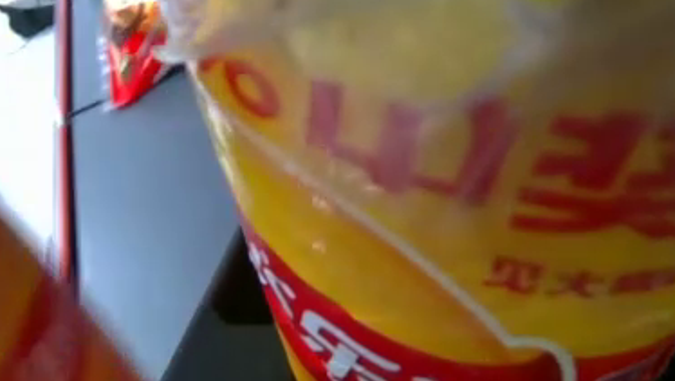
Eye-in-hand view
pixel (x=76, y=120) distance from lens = 497 millimeters
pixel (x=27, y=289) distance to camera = 130 millimeters
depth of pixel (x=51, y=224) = 411 millimeters
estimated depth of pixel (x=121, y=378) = 161 millimeters
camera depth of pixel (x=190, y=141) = 436 millimeters
